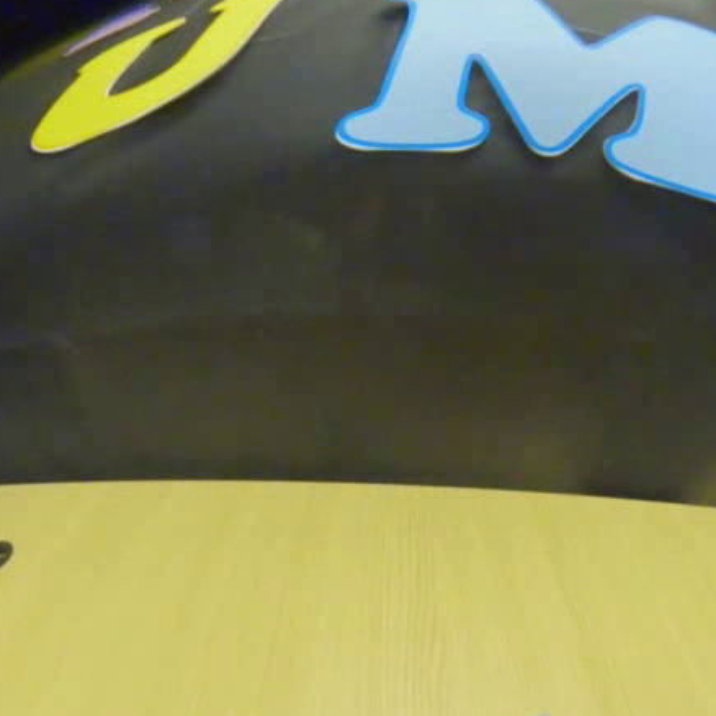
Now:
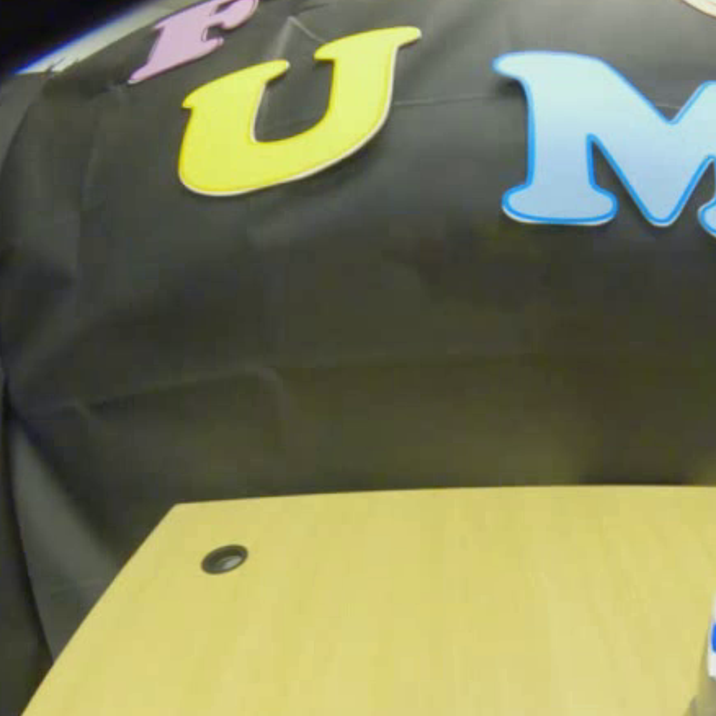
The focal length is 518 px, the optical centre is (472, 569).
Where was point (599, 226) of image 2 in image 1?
[460, 153]
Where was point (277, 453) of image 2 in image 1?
[72, 434]
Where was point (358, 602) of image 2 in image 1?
[82, 632]
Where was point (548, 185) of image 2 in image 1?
[402, 107]
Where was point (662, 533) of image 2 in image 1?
[498, 558]
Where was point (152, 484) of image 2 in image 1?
out of view
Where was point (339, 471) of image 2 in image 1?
[132, 457]
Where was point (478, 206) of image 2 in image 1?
[314, 139]
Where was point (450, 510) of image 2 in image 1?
[236, 512]
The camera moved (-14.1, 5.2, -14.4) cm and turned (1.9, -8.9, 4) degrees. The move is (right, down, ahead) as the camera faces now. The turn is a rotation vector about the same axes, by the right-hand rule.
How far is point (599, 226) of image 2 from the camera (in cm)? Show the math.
Match in image 1: (460, 153)
Lens distortion: too large to triangulate
Depth ≈ 49.3 cm
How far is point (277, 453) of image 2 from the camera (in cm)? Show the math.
Match in image 1: (72, 434)
Lens distortion: too large to triangulate
Depth ≈ 70.3 cm
